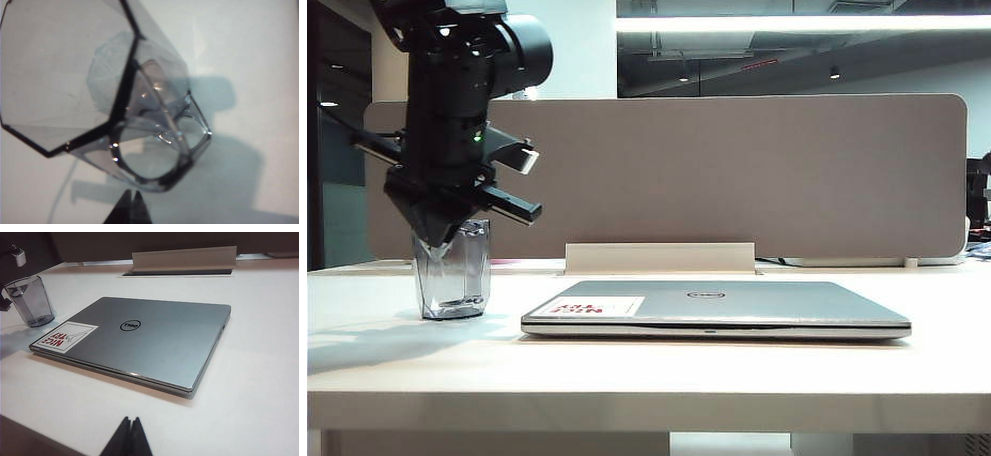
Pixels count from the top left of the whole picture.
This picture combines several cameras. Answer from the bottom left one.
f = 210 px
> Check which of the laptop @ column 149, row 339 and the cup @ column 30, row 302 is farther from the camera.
the cup
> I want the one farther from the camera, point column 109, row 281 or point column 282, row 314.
point column 109, row 281
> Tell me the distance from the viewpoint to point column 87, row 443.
23.8 cm
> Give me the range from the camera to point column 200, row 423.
23.6 cm
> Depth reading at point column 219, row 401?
25.6 cm
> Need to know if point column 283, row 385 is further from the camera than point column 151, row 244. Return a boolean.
false
